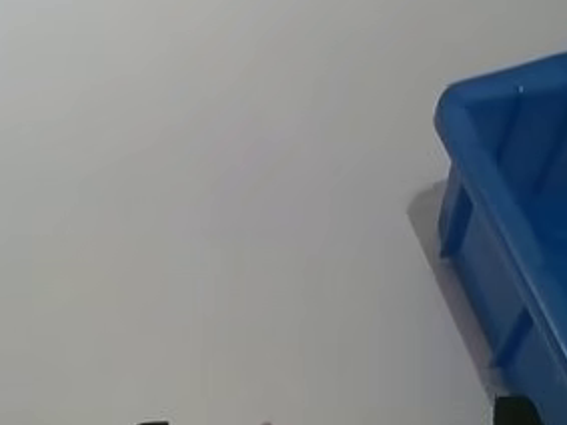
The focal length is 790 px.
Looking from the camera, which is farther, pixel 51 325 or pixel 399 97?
pixel 399 97

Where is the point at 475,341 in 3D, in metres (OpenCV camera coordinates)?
(0.069, 0.046, 0.282)

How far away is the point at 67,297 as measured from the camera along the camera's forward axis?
0.915ft

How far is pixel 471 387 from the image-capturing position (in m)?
0.274

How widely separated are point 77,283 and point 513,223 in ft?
0.504

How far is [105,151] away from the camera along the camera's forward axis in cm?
31.2

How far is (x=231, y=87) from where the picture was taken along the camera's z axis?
13.10 inches

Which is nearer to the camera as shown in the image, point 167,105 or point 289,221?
point 289,221

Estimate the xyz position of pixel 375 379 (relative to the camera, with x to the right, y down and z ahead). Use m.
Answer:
(0.032, 0.057, 0.273)

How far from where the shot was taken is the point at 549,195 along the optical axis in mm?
299

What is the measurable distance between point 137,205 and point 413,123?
0.390 ft

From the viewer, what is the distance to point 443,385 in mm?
274

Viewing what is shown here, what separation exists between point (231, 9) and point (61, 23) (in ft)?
0.249

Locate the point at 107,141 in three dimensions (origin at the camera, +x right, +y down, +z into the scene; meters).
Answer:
(-0.070, -0.028, 0.314)

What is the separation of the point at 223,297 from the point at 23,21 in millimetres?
161

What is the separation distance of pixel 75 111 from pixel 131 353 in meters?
0.108

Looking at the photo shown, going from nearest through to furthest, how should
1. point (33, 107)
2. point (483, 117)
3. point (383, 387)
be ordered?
point (483, 117), point (383, 387), point (33, 107)

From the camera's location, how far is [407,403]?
0.270m

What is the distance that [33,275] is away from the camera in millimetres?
282

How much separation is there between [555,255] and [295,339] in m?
0.100

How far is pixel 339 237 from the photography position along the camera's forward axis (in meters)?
0.300

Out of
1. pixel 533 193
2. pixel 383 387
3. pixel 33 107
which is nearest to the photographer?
pixel 383 387

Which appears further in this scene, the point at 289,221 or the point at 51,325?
the point at 289,221
